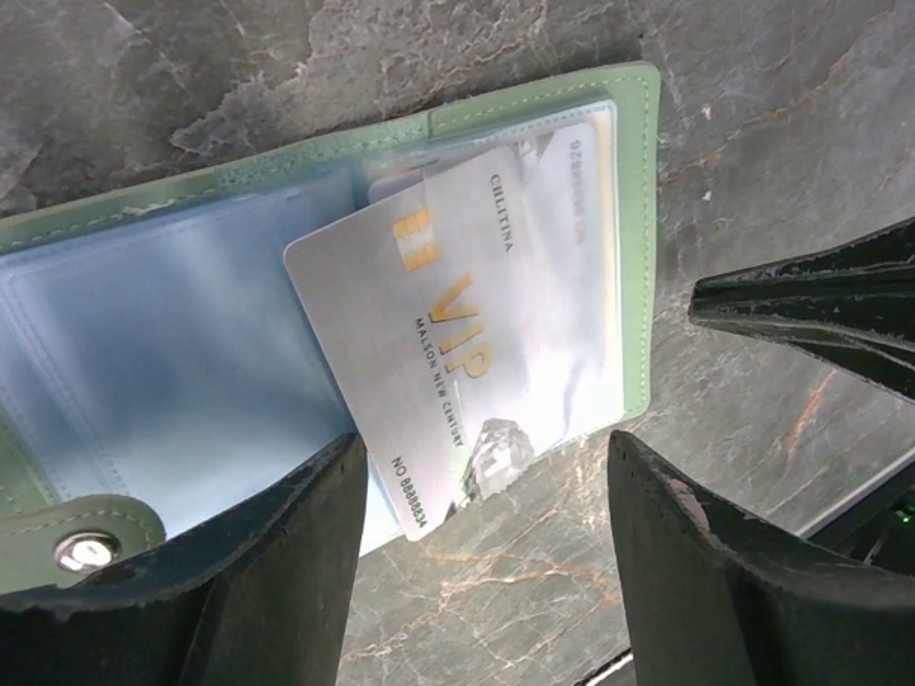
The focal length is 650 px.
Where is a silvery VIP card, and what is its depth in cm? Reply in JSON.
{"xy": [409, 279], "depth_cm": 13.9}
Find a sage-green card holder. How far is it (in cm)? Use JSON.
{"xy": [36, 282], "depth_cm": 11.3}
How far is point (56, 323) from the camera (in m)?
0.118
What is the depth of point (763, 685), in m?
0.064
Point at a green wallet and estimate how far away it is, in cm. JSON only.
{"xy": [18, 531], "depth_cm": 11.1}
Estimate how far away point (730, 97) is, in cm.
17.7
